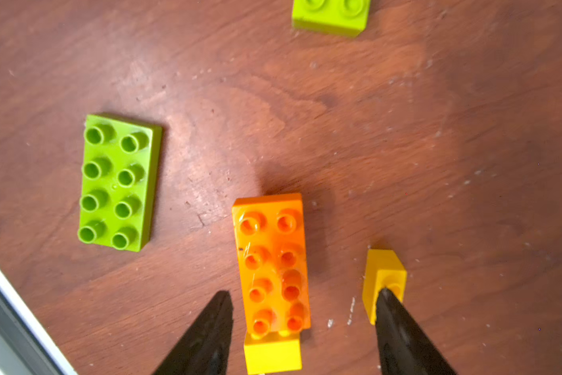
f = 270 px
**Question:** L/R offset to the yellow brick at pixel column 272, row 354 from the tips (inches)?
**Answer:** Left by 0.8 inches.

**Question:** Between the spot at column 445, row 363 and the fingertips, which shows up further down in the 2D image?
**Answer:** The spot at column 445, row 363.

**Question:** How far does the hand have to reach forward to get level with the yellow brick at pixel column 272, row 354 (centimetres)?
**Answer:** 2.5 centimetres.

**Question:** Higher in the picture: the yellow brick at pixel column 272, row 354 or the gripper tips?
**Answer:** The gripper tips.

